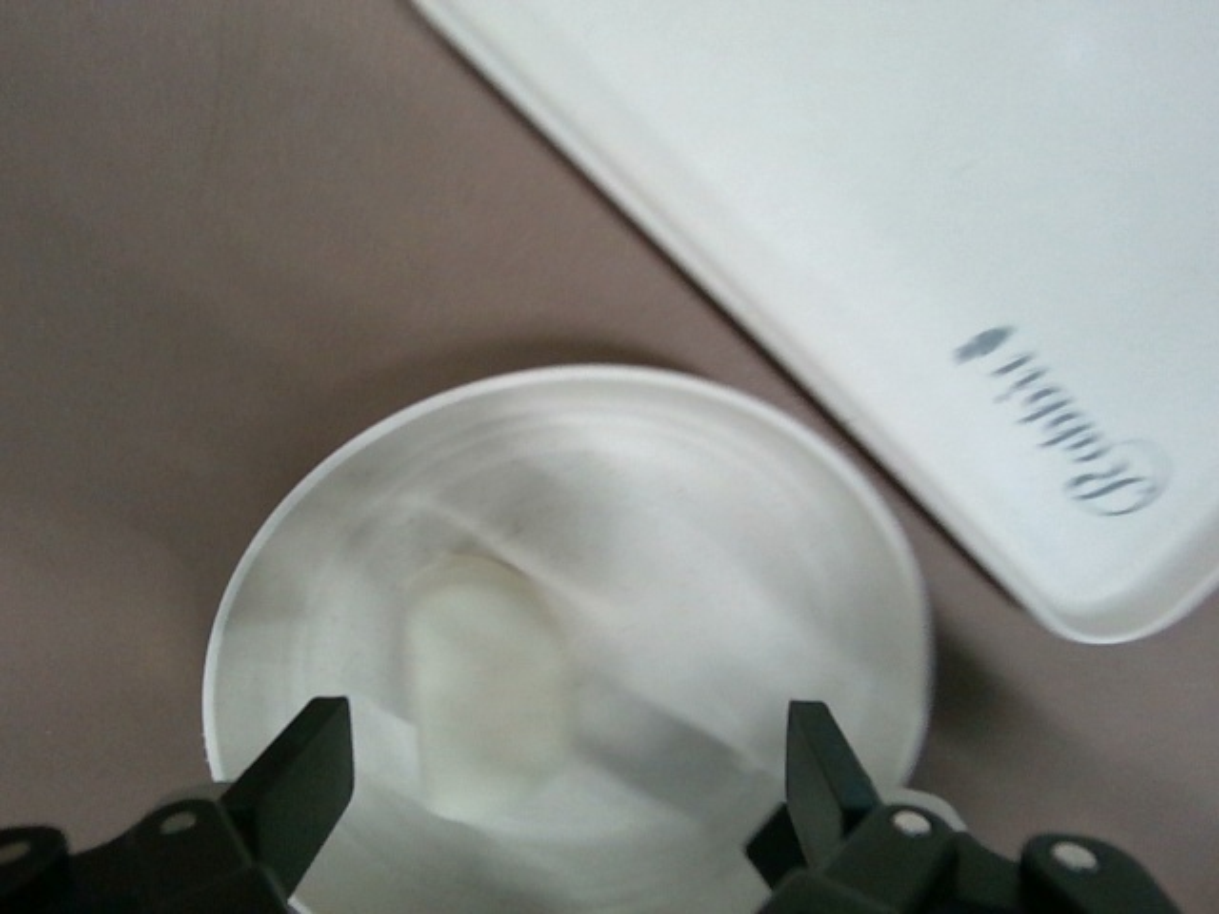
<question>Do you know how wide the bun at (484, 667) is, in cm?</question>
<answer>The bun at (484, 667): about 5 cm.</answer>
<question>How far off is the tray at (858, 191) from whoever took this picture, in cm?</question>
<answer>19 cm.</answer>
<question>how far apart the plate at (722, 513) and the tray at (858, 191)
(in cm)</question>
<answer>It's about 9 cm.</answer>
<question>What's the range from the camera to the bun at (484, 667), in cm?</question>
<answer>Looks like 20 cm.</answer>
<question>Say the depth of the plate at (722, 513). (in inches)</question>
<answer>It's roughly 8 in from the lens.</answer>
